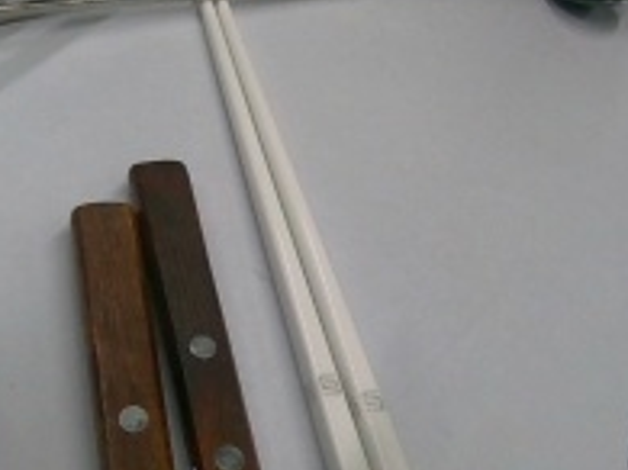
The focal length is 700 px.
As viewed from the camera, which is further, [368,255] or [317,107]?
[317,107]

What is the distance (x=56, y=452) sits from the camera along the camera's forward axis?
5.33 inches

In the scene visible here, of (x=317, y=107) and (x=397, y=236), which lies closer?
(x=397, y=236)

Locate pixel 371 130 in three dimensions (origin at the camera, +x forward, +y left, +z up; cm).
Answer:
(23.5, -1.8, 3.4)

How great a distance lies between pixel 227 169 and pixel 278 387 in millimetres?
74

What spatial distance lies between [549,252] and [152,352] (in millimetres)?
125

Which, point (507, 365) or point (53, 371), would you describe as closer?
point (53, 371)

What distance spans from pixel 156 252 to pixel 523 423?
97 mm

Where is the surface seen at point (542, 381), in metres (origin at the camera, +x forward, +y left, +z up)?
(0.181, -0.057, -0.037)

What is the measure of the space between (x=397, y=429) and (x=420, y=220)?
0.233 feet

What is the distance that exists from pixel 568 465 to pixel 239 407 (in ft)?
0.261

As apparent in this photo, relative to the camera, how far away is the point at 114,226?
166 mm

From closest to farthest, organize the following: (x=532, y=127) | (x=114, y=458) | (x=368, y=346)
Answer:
(x=114, y=458)
(x=368, y=346)
(x=532, y=127)

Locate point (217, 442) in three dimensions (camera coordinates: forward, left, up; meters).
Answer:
(0.136, 0.019, -0.042)

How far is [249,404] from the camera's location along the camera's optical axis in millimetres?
155

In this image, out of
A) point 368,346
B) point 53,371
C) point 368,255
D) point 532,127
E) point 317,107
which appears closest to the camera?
point 53,371

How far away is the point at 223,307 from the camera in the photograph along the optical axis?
0.171m

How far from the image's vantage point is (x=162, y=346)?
156 mm

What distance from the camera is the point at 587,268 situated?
0.702 ft

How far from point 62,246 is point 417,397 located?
95 millimetres

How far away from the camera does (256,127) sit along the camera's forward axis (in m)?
0.222

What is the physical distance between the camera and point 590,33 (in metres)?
0.317

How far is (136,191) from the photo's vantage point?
0.583 ft
